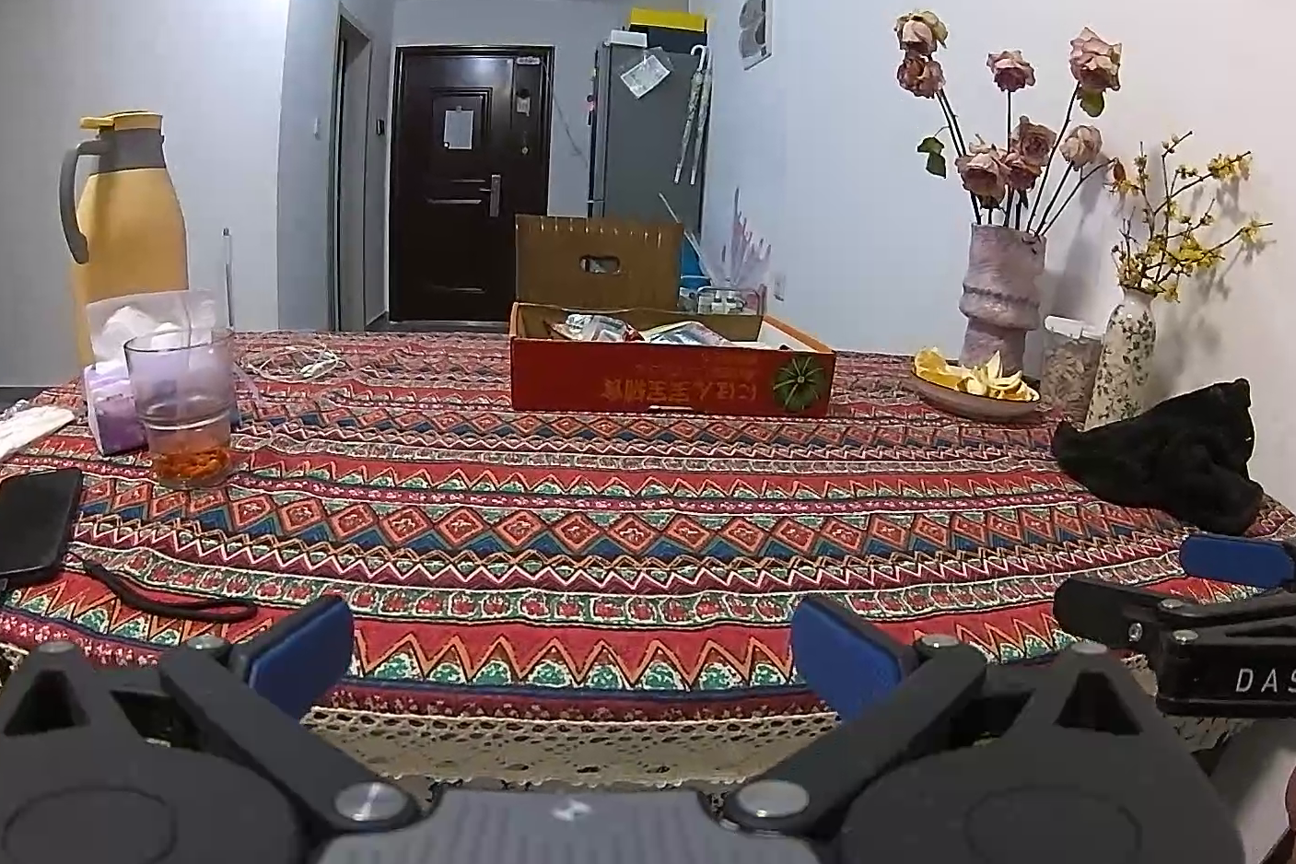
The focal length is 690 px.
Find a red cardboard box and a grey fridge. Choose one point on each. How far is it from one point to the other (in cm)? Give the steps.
Red cardboard box: pixel (556, 373), depth ~ 65.1 cm
Grey fridge: pixel (637, 132), depth ~ 315.8 cm
Gap across the image ~ 146.0 cm
Depth gap = 315.8 - 65.1 = 250.7 cm
Total distance = sqrt(gap across the image**2 + depth gap**2) = sqrt(146.0**2 + 250.7**2) = 290.1 cm
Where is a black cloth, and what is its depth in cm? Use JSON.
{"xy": [1144, 472], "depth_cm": 47.1}
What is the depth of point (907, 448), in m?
0.607
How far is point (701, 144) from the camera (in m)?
3.184
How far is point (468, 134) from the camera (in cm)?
468.1
